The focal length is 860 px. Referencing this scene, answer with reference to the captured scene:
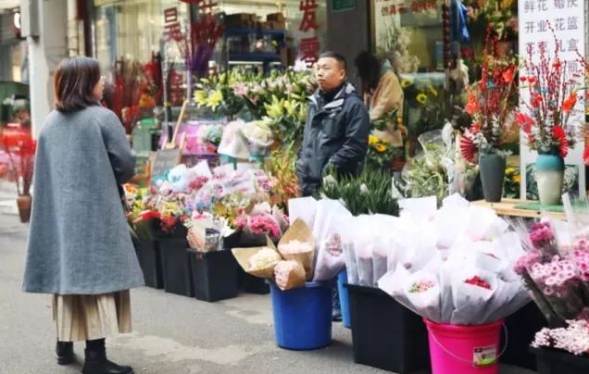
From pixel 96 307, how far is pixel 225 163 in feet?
13.8

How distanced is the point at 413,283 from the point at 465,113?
8.36ft

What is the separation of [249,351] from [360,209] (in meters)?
1.16

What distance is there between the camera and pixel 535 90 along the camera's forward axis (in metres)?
5.42

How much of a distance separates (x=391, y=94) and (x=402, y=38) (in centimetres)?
130

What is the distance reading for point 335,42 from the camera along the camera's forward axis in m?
11.2

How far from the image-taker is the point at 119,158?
193 inches

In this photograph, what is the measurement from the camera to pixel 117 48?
1659 cm

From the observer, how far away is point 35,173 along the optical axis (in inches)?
195

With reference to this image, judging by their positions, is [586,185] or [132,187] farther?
[132,187]

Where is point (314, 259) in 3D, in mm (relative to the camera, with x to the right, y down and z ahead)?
(127, 461, 5443)

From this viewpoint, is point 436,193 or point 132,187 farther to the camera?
point 132,187

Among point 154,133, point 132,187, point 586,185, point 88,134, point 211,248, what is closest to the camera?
point 88,134

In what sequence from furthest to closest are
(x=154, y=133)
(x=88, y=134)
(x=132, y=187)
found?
(x=154, y=133) → (x=132, y=187) → (x=88, y=134)

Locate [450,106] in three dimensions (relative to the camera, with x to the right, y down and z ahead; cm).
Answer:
(184, -95, 1002)

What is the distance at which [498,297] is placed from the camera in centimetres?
426

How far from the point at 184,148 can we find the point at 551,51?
512 centimetres

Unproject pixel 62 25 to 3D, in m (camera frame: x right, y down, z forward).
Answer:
(-3.43, -2.40, 12.83)

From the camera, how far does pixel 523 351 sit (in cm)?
492

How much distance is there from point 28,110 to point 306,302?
1402 centimetres

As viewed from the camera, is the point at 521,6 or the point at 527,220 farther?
the point at 521,6

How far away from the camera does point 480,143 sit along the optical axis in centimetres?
565

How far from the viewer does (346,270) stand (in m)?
5.25
